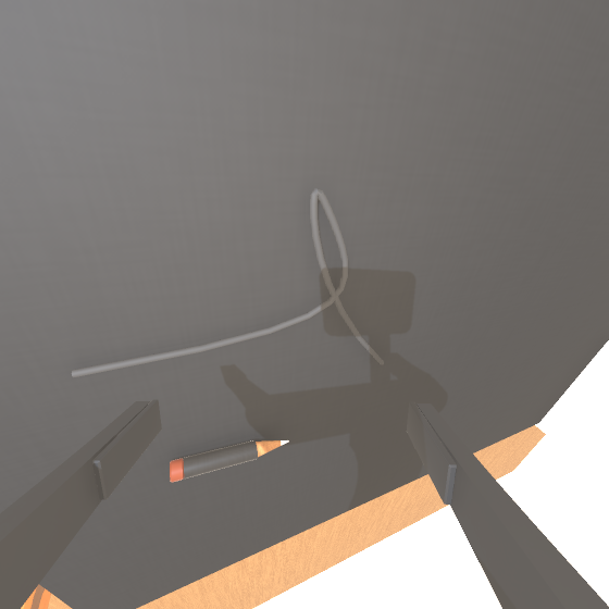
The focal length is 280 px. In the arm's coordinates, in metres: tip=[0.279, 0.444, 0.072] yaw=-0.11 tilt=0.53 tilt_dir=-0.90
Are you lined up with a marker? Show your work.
Marker: pixel (220, 459)
Spot straight below the gripper: (244, 313)
Error right in the image ≈ -0.038 m
Error up in the image ≈ -0.127 m
Image right, in the arm's axes = (cos(yaw), sin(yaw)) = (cos(-0.11), sin(-0.11)) = (0.994, -0.110)
Image up, in the arm's axes = (-sin(yaw), cos(yaw)) = (0.110, 0.994)
Move = error right · image right + error up · image up = -0.038 · (0.994, -0.110) + (-0.127) · (0.110, 0.994) = (-0.052, -0.122) m
New position = tip + move = (0.279, 0.444) + (-0.052, -0.122) = (0.227, 0.322) m
Length of the move = √((-0.052)² + (-0.122)²) = 0.133 m
Lined up (within 0.02 m)? 0.133 ≥ 0.02, so no
